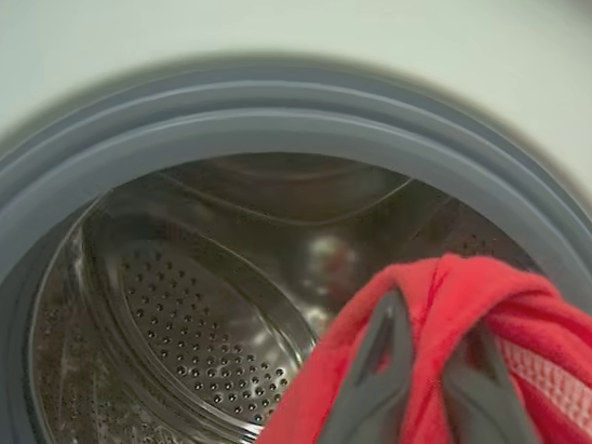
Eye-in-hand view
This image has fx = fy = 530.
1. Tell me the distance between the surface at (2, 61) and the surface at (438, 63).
~6.0 inches
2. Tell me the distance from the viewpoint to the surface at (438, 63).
~7.5 inches
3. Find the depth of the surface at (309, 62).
~7.8 inches
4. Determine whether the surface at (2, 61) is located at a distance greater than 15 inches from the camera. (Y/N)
N
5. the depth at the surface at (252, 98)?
~8.0 inches
